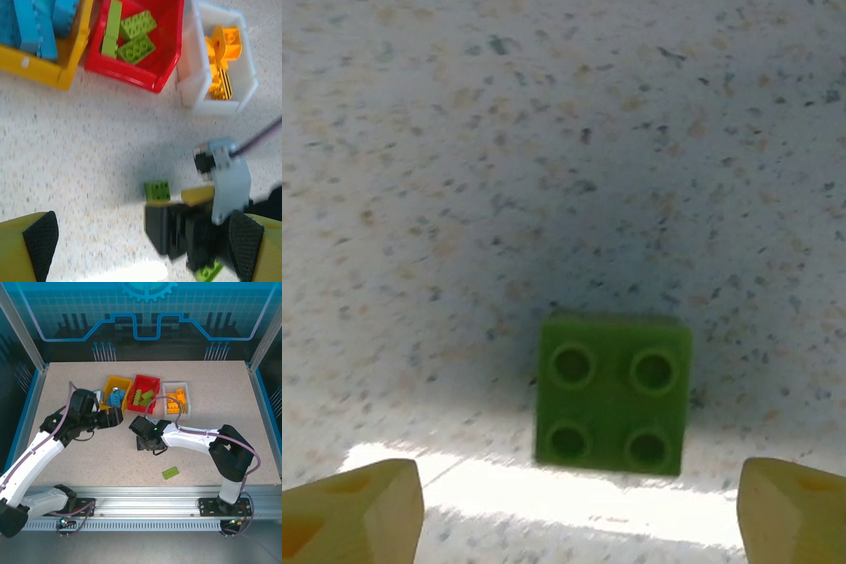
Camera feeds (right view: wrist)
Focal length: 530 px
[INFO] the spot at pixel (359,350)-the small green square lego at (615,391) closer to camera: The small green square lego at (615,391)
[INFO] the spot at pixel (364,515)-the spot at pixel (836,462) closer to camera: The spot at pixel (364,515)
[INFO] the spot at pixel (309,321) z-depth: 14 centimetres
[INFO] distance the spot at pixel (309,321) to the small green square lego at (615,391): 8 centimetres
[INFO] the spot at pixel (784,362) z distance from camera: 12 centimetres
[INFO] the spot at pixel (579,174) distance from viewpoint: 13 centimetres
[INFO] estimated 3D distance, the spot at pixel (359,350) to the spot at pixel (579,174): 7 centimetres
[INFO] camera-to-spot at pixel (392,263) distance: 13 centimetres
